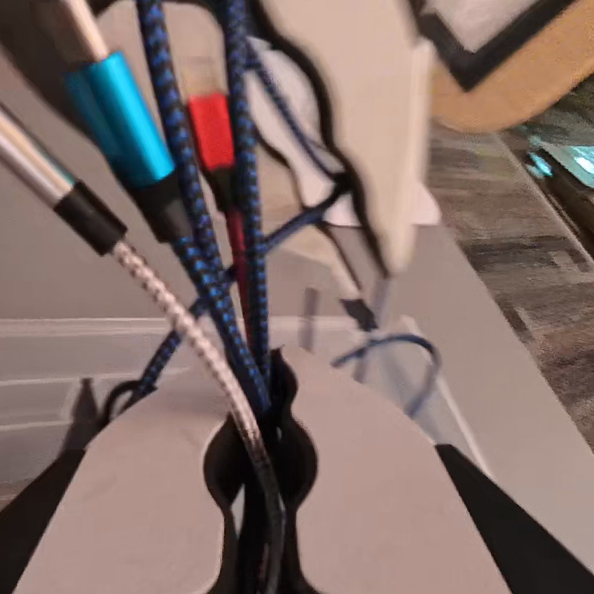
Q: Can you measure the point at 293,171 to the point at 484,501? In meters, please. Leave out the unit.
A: 0.089
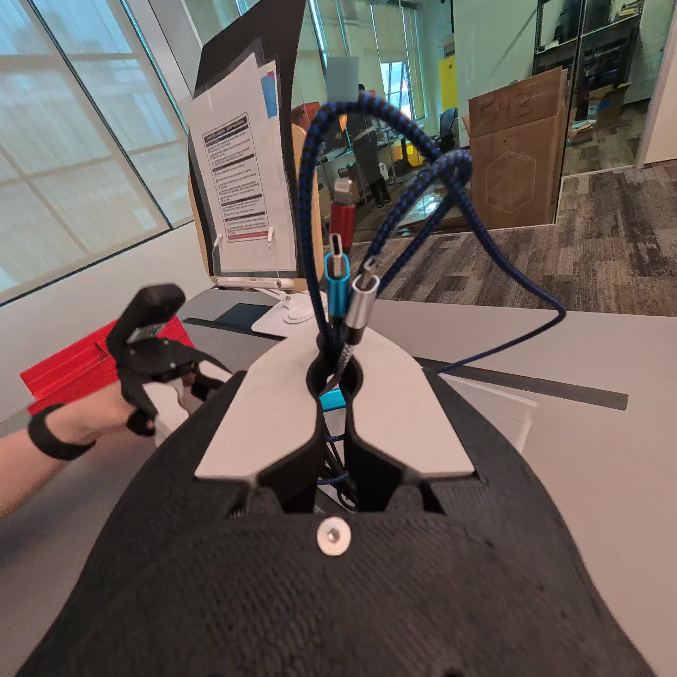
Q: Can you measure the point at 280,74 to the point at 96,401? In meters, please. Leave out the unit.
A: 0.473
